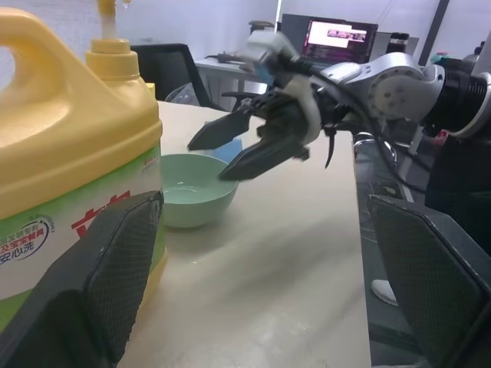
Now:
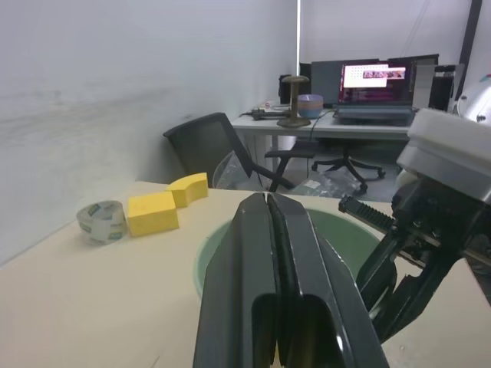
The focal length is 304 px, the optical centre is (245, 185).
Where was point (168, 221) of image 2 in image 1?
hidden
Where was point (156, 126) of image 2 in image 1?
hidden
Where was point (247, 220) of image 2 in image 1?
on the gripper
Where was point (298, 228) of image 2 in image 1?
on the gripper
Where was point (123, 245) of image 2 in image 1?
hidden
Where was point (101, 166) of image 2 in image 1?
hidden
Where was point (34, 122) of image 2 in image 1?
out of view
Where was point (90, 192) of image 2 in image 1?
hidden
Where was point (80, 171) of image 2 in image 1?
hidden
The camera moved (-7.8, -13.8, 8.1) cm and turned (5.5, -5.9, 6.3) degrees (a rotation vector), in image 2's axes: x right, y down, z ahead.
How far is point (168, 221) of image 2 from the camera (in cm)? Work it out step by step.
Match in image 1: hidden, so can't triangulate
Depth ≈ 61.1 cm
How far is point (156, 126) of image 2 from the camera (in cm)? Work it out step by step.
Match in image 1: hidden, so can't triangulate
Depth ≈ 93.3 cm
